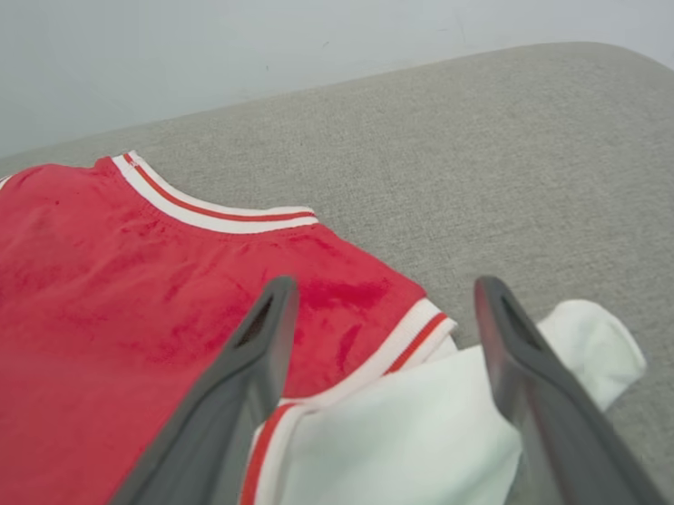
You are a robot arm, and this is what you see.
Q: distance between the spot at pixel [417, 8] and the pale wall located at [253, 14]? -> 184 millimetres
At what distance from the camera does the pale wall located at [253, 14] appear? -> 491 millimetres
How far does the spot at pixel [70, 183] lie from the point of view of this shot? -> 285 millimetres
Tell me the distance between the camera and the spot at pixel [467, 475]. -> 127 millimetres
